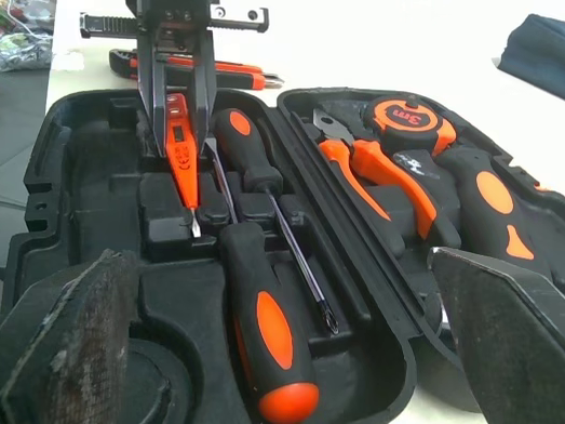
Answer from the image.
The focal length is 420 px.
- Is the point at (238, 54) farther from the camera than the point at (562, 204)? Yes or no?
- Yes.
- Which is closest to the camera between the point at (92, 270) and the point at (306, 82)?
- The point at (92, 270).
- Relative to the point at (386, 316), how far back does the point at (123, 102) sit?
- 10.8 cm.
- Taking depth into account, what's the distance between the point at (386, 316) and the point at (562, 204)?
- 15.4 cm.
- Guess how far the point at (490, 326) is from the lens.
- 7.8 cm.
